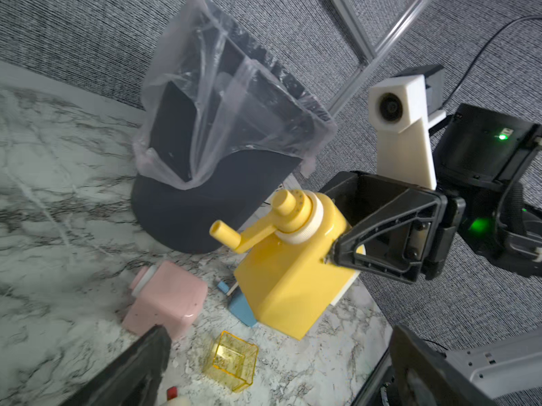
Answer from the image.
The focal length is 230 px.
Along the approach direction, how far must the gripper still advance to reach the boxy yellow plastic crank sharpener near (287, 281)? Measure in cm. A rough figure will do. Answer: Around 4 centimeters to go.
